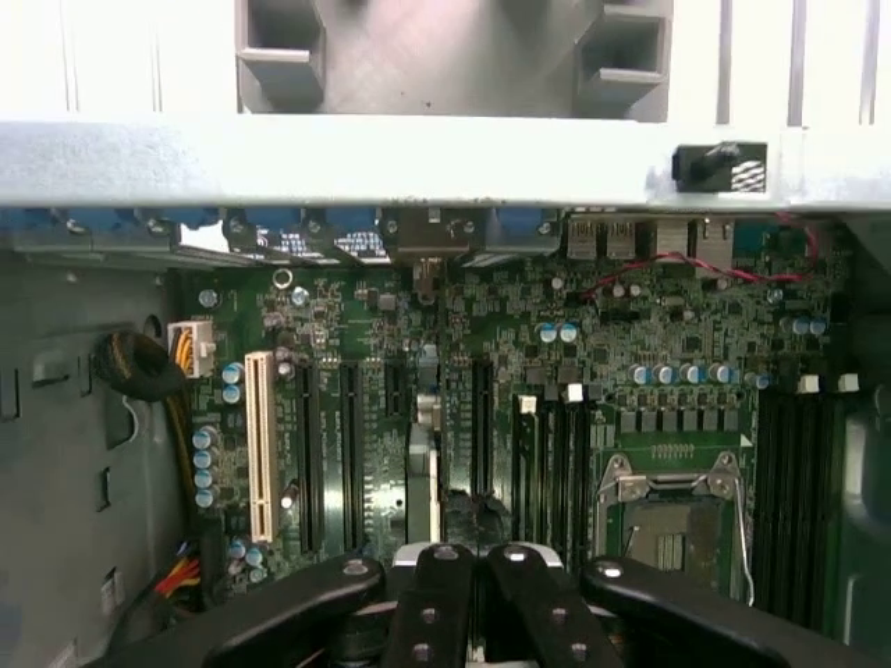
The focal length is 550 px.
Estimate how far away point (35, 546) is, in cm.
16.0
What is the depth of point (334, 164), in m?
0.103
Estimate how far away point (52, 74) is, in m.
0.257
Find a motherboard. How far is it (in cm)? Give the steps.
Pixel: (579, 388)
Edges: (192, 403), (758, 409)
Size in pixels = sqrt((758 - 192)^2 + (409 - 403)^2) = 566 px
Physical size: about 27.4 cm
Distance from the camera = focal length * physical size / size in pixels = 550 * 27.4 / 566 = 26.6 cm
